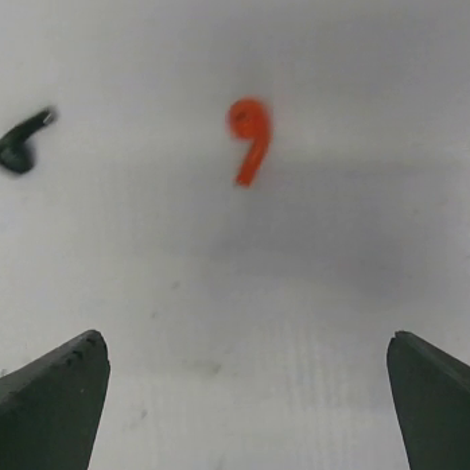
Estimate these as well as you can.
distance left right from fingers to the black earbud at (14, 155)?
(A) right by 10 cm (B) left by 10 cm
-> (B) left by 10 cm
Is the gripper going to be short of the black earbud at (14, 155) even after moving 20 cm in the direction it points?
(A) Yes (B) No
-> (B) No
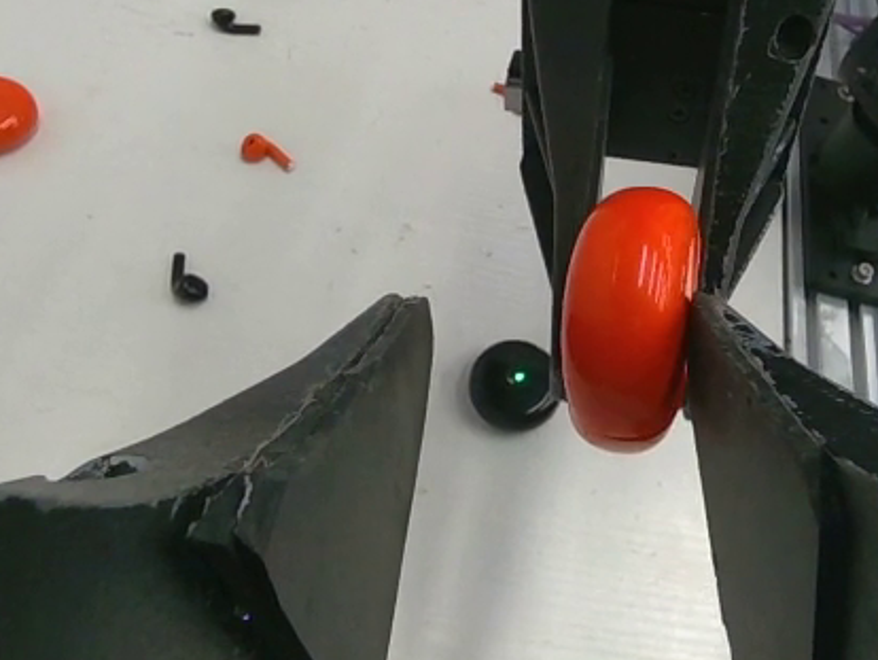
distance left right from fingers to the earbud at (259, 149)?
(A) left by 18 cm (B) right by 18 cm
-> (A) left by 18 cm
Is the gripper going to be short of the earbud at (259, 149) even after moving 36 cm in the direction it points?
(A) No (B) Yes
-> (A) No
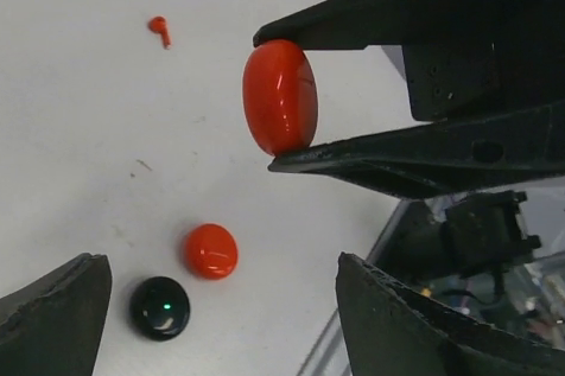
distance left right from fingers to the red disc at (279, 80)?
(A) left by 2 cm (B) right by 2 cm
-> (B) right by 2 cm
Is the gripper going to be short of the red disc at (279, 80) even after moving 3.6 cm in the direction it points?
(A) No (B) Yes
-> (B) Yes
